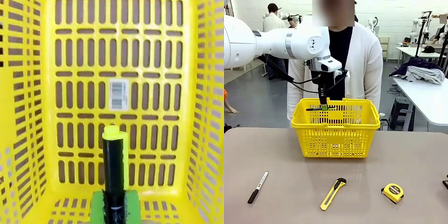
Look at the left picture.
is the camera less than 0.3 metres away from the pen near (113,184) Answer: yep
Say which is more distant from the camera: point (9,210) or point (111,115). Answer in a sentence. Answer: Of point (9,210) and point (111,115), the one farther from the camera is point (111,115).
How far is it from point (16,210) over to the pen near (113,184)? Roughly is fine. Answer in a sentence. Answer: The real-world distance between point (16,210) and the pen near (113,184) is approximately 0.18 metres.
At what distance from the camera does point (16,210) appear? Roughly is fine. Tell me briefly. Answer: Measured from the camera, point (16,210) is 0.26 metres away.
Give me the depth of point (158,86). Roughly is fine. Tell me briefly. Answer: By my estimate, point (158,86) is 0.33 metres from the camera.
Check whether the distance from the camera to point (185,199) exceeds 0.8 metres. Answer: nope
